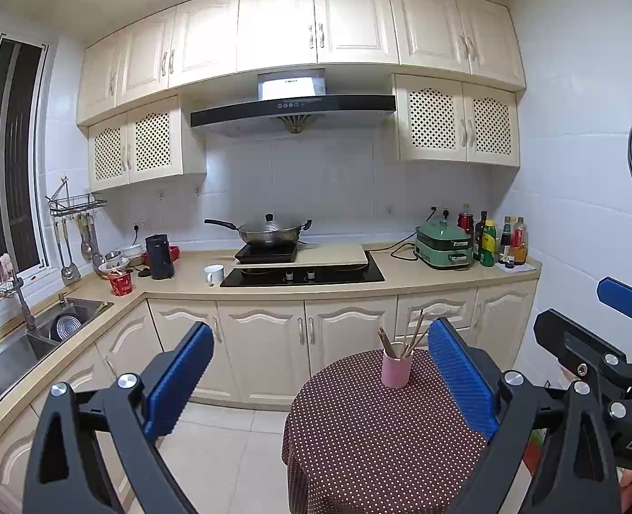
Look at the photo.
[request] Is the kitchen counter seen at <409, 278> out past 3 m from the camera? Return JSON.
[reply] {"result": false}
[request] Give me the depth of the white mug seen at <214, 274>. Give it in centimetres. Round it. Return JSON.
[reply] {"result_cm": 123}
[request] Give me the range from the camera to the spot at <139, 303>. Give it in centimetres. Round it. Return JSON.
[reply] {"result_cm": 112}
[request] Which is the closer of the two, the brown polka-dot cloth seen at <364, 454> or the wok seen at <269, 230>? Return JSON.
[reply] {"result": "brown polka-dot cloth"}
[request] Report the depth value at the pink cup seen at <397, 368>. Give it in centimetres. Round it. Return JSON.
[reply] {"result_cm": 66}
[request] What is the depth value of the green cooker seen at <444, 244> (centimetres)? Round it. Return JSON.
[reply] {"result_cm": 121}
